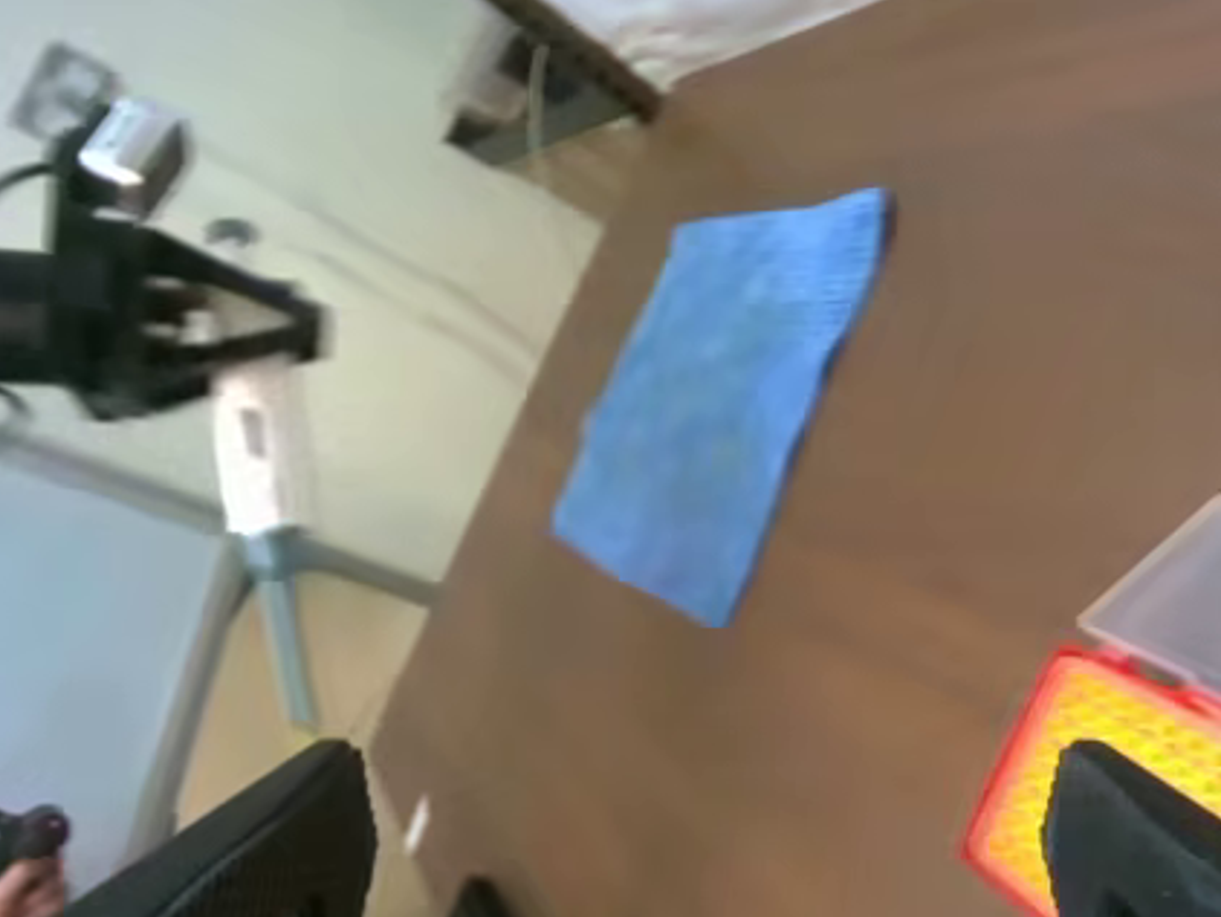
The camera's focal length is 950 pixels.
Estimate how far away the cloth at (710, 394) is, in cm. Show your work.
Physical span ~ 30.2 cm
Edge pixels: (632, 581), (788, 208)
Apparent span = sqrt((788 - 632)**2 + (581 - 208)**2) = 404 px
Distance = focal length * physical span / apparent span = 950 * 30.2 / 404 = 71.0 cm
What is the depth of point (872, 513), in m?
0.523
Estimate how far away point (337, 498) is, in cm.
159.3
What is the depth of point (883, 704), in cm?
46.4
